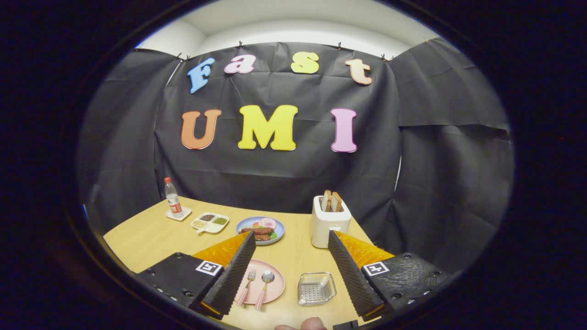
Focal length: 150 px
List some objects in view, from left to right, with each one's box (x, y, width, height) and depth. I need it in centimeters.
- colorful foam letter: [181, 109, 41, 40], 76.6 cm
- white divided sauce dish: [191, 213, 38, 20], 49.2 cm
- blue plate: [236, 216, 49, 29], 59.5 cm
- colorful foam letter: [238, 105, 60, 46], 82.2 cm
- colorful foam letter: [291, 52, 28, 22], 76.5 cm
- white toaster: [310, 196, 41, 52], 44.2 cm
- bread slice: [321, 190, 11, 22], 52.7 cm
- colorful foam letter: [331, 109, 26, 44], 84.8 cm
- bread slice: [331, 192, 11, 20], 51.7 cm
- colorful foam letter: [345, 59, 27, 26], 77.9 cm

